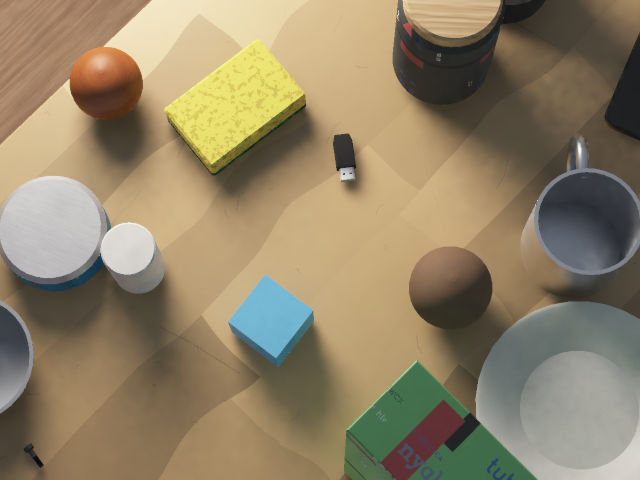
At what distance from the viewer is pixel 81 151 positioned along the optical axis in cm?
122.6

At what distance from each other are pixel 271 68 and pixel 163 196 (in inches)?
5.16

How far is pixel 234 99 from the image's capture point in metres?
1.206

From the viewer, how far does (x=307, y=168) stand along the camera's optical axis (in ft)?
4.004

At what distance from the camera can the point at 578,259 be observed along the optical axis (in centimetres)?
119.7

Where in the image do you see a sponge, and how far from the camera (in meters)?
[236,107], 1.204 meters

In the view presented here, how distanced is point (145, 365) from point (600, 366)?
13.64 inches

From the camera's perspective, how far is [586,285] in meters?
1.147

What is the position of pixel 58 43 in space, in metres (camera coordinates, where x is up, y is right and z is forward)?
(0.249, -0.331, 1.964)

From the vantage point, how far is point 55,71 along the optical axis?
195.6 cm

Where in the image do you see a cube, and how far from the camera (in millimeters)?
(271, 320), 1147 millimeters

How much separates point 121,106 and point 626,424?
1.488ft

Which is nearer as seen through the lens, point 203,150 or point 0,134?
point 203,150

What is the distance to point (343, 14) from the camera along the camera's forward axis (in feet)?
4.101

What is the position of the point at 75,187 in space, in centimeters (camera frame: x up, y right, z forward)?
(4.0, -18.6, 118.2)

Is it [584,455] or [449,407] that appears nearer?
[449,407]

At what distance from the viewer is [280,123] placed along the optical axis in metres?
1.223

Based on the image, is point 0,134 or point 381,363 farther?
point 0,134

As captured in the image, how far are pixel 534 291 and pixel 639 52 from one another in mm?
211
